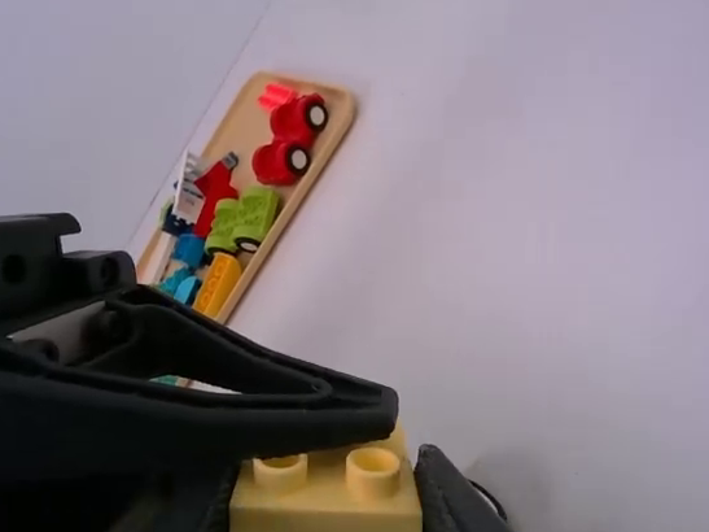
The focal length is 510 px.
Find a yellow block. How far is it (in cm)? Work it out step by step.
Position in the image: (325, 523)
Edge pixels: (231, 511), (420, 511)
Apparent size = 420 − 231 = 189 px
Physical size ≈ 3.0 cm
Distance from the camera = focal length × physical size ÷ apparent size = 510 × 3.0 ÷ 189 = 8.1 cm
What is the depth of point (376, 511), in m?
0.079
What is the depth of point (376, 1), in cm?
52.1
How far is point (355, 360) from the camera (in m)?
0.351
